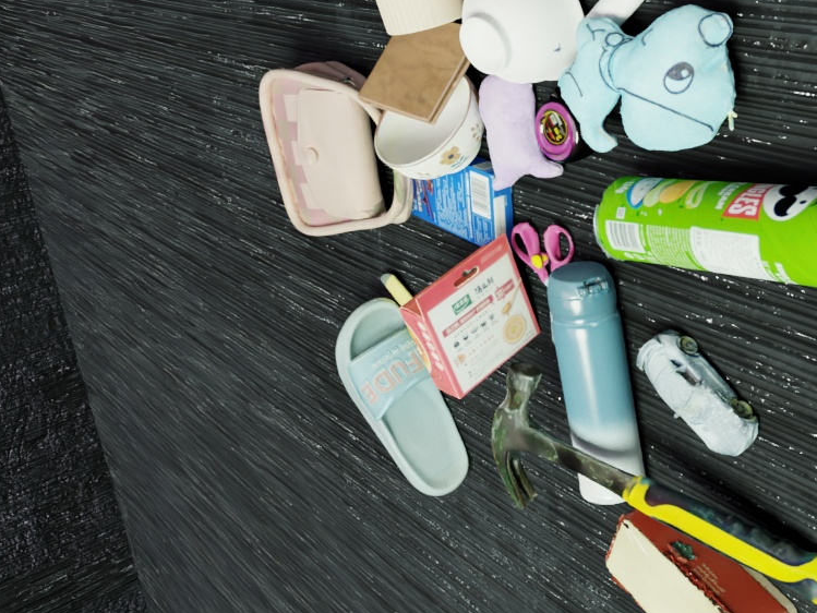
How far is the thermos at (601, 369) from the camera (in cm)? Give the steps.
Edge pixels: (574, 261), (615, 505)
Physical span across the view ≈ 22.5 cm
Span in pixels = √((615 - 574)² + (505 - 261)²) = 247 px
Focal length ≈ 1000 px
Distance from the camera = focal length × physical span / span in pixels = 1000 × 22.5 / 247 = 91.1 cm
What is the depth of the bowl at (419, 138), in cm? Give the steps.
Edge pixels: (378, 158), (480, 115)
Physical span across the view ≈ 10.6 cm
Span in pixels = √((480 - 378)² + (158 - 115)²) = 111 px
Distance from the camera = focal length × physical span / span in pixels = 1000 × 10.6 / 111 = 95.5 cm
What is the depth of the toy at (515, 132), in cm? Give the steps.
Edge pixels: (487, 76), (512, 185)
Physical span across the view ≈ 10.2 cm
Span in pixels = √((512 - 487)² + (185 - 76)²) = 112 px
Distance from the camera = focal length × physical span / span in pixels = 1000 × 10.2 / 112 = 91.1 cm
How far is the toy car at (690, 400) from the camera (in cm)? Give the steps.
Edge pixels: (651, 338), (747, 449)
Physical span across the view ≈ 12.3 cm
Span in pixels = √((747 - 651)² + (449 - 338)²) = 147 px
Distance from the camera = focal length × physical span / span in pixels = 1000 × 12.3 / 147 = 83.7 cm
